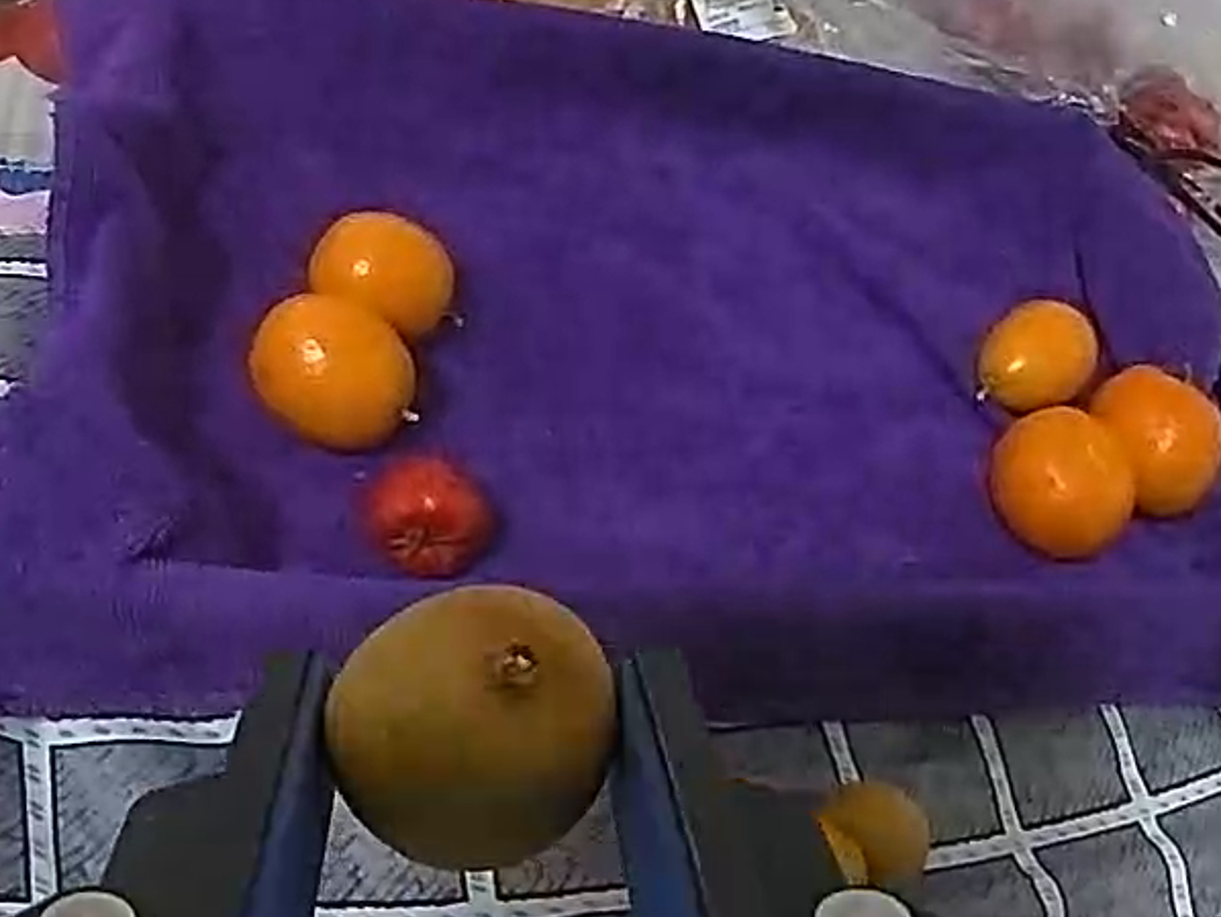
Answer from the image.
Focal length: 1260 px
Operator: Suppose someone stood far beyond both objects, looking straight back toward the camera. Which would be nearer to them, the kiwi-like brown-green fruit at [470, 721] or the small red fruit at [425, 511]?
Robot: the small red fruit
Operator: If a depth cutoff kept only the closer of the kiwi-like brown-green fruit at [470, 721] and the small red fruit at [425, 511], would the kiwi-like brown-green fruit at [470, 721] be kept?
Robot: yes
